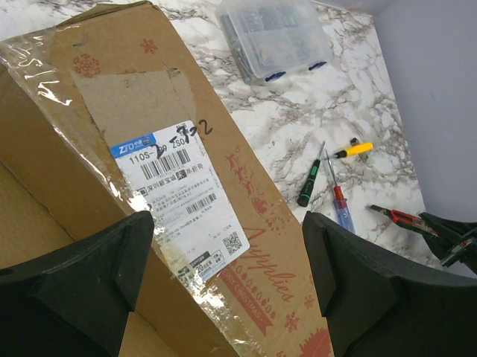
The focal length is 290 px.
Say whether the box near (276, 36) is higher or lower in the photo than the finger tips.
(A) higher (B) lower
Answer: A
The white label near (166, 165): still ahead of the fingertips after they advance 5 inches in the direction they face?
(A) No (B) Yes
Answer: A
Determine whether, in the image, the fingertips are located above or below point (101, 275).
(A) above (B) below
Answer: A
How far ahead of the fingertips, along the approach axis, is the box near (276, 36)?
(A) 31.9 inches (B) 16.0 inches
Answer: B
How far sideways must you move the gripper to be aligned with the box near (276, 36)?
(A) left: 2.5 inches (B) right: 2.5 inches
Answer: B
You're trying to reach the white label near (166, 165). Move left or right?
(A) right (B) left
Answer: B
